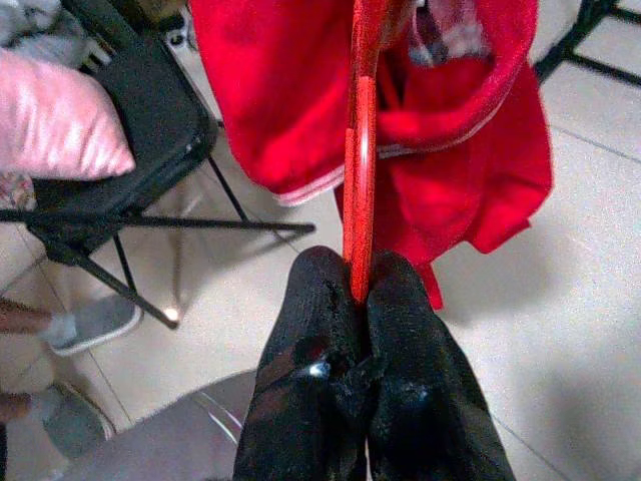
**Identify the one closer to the camera: the spot at pixel x=374, y=321 or the spot at pixel x=115, y=50.**
spot at pixel x=374, y=321

**Identify the one closer to the camera: the spot at pixel x=397, y=271 or the spot at pixel x=602, y=19.**
spot at pixel x=397, y=271

**Identify the one closer to the camera: the spot at pixel x=540, y=325 or the spot at pixel x=59, y=378.**
spot at pixel x=540, y=325

**At what distance from the camera does the spot at pixel x=131, y=197 appear, in millimeters?**
674

